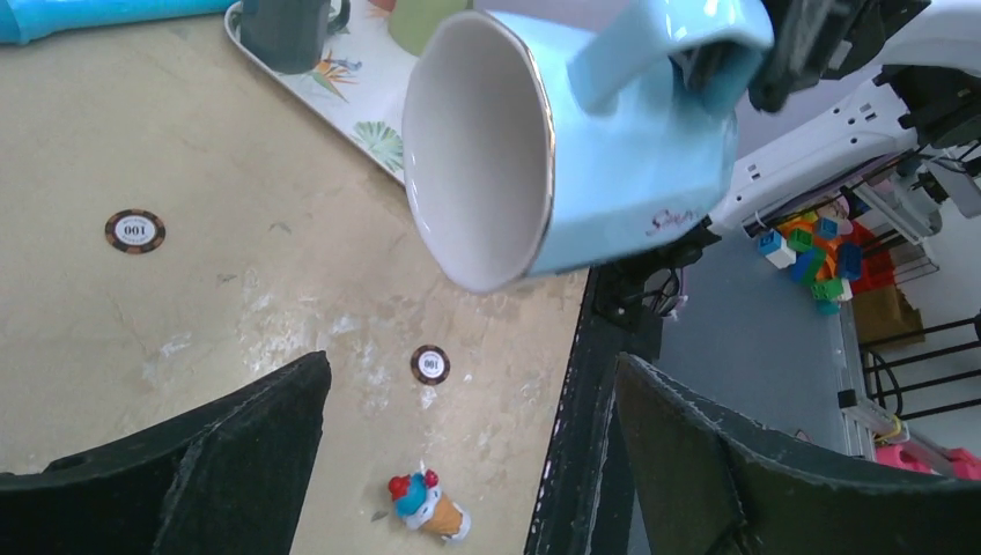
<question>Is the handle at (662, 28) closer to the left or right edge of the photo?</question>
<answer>right</answer>
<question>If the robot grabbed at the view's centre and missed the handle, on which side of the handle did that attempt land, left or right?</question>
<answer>left</answer>
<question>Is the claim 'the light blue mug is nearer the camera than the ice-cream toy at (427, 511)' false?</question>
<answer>no</answer>
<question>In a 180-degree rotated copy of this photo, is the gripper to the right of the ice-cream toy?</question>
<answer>no</answer>
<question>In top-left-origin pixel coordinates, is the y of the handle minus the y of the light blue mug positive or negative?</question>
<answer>negative</answer>
